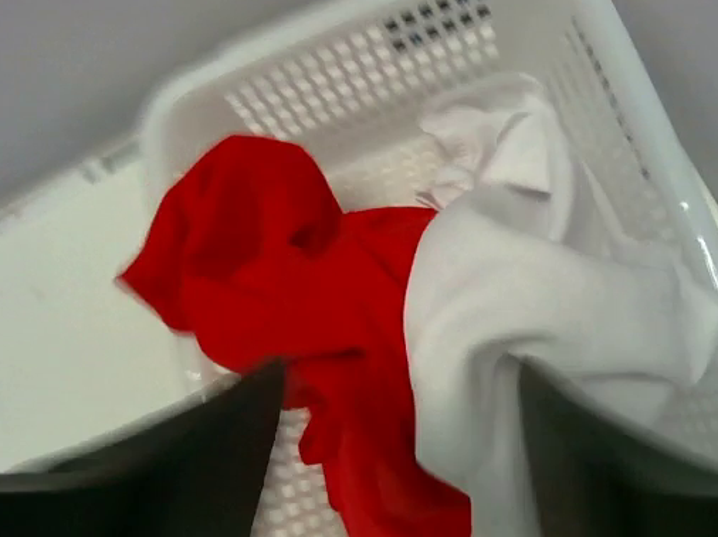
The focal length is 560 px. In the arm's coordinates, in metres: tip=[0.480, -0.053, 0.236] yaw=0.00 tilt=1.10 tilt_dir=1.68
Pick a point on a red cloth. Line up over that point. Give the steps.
Red cloth: pixel (254, 264)
Going straight down, the gripper lands at: (486, 400)
Offset right in the picture ~ -0.101 m
Offset up in the picture ~ 0.062 m
Picture right, in the arm's axes = (cos(yaw), sin(yaw)) = (cos(0.00), sin(0.00)) = (1.000, 0.000)
Picture up, in the arm's axes = (-sin(yaw), cos(yaw)) = (0.000, 1.000)
Move = offset right * picture right + offset up * picture up = -0.101 * (1.000, 0.000) + 0.062 * (0.000, 1.000) = (-0.101, 0.062) m
New position = tip + move = (0.480, -0.053) + (-0.101, 0.062) = (0.379, 0.009) m
Distance to move = sqrt((-0.101)**2 + 0.062**2) = 0.119 m
Already lined up (within 0.02 m)? 0.119 >= 0.02, so no
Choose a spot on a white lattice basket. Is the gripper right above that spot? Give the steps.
White lattice basket: pixel (335, 80)
Going straight down, the gripper lands at: (486, 400)
Offset right in the picture ~ -0.078 m
Offset up in the picture ~ 0.185 m
Picture right, in the arm's axes = (cos(yaw), sin(yaw)) = (cos(0.00), sin(0.00)) = (1.000, 0.000)
Picture up, in the arm's axes = (-sin(yaw), cos(yaw)) = (0.000, 1.000)
Move = offset right * picture right + offset up * picture up = -0.078 * (1.000, 0.000) + 0.185 * (0.000, 1.000) = (-0.078, 0.185) m
New position = tip + move = (0.480, -0.053) + (-0.078, 0.185) = (0.402, 0.132) m
Distance to move = sqrt((-0.078)**2 + 0.185**2) = 0.201 m
Lined up (within 0.02 m)? 0.201 >= 0.02, so no
